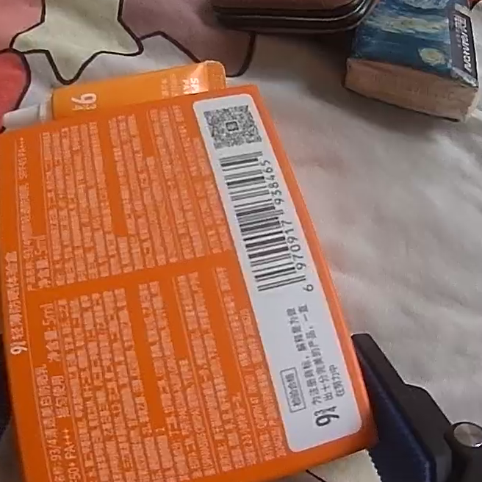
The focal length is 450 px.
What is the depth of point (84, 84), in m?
0.139
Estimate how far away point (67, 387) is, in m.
0.088
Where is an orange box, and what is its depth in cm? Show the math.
Pixel: (164, 308)
Edge pixels: (0, 320), (321, 254)
Span in the image = √((321 − 0)² + (320 − 254)²) = 328 px
Actual span ≈ 7.4 cm
Distance from the camera = focal length × actual span ÷ span in the image = 450 × 7.4 ÷ 328 = 10.2 cm
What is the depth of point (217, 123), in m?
0.114
